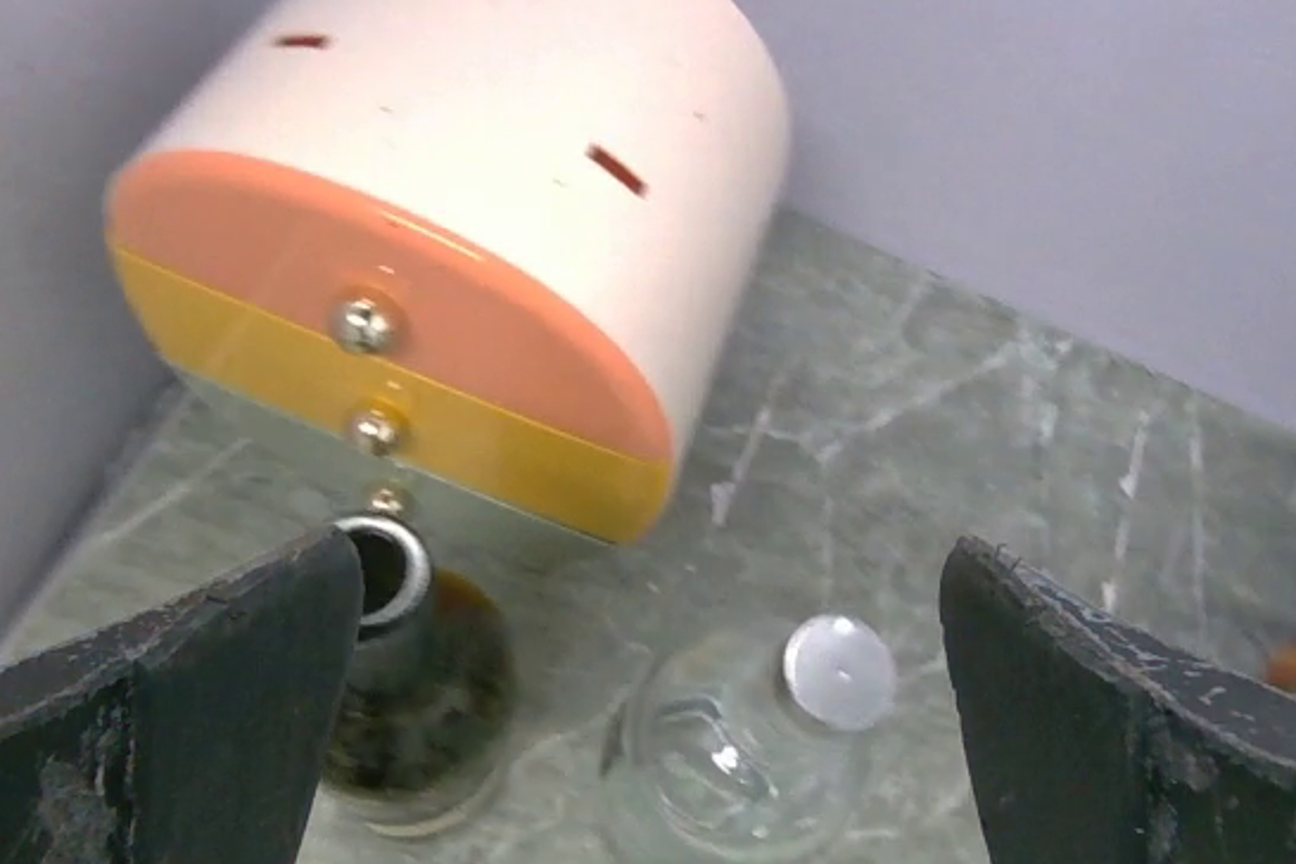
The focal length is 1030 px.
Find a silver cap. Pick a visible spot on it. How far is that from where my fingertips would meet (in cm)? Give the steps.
Where the fingertips would meet: pixel (648, 545), depth ≈ 14.9 cm
Silver cap: pixel (836, 653), depth ≈ 29.2 cm
Forward = object depth - fingertip depth = 29.2 - 14.9 = 14.3 cm
Right of the fingertips ≈ 4.8 cm
Down from the fingertips ≈ 4.8 cm
Total distance = √(forward² + right² + down²) = √(14.3² + 4.8² + 4.8²) = 15.8 cm
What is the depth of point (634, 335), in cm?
33.8
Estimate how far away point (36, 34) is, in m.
0.371
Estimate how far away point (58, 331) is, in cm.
44.4
